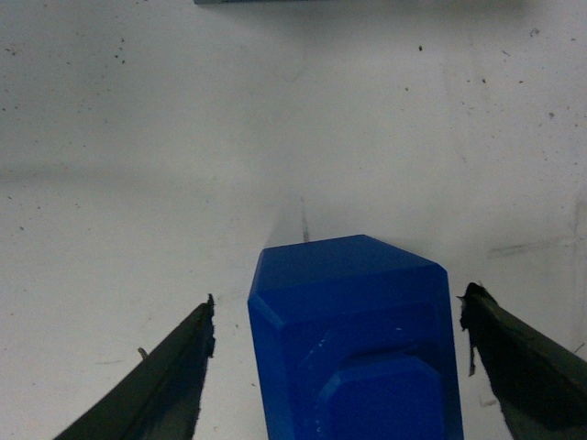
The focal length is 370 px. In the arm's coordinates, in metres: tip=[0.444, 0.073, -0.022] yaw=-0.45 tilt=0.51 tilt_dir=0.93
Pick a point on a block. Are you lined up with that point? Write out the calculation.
Block: at (353, 340)
Spot straight below the gripper: (322, 306)
Offset right in the picture ≈ 0.000 m
Offset up in the picture ≈ 0.001 m
Picture right, in the arm's axes = (cos(yaw), sin(yaw)) = (cos(-0.45), sin(-0.45)) = (0.900, -0.435)
Picture up, in the arm's axes = (-sin(yaw), cos(yaw)) = (0.435, 0.900)
Move = offset right · picture right + offset up · picture up = 0.000 · (0.900, -0.435) + 0.001 · (0.435, 0.900) = (0.000, 0.001) m
New position = tip + move = (0.444, 0.073) + (0.000, 0.001) = (0.444, 0.074) m
Length of the move = √(0.000² + 0.001²) = 0.001 m
Lined up (within 0.02 m)? 0.001 < 0.02, so yes
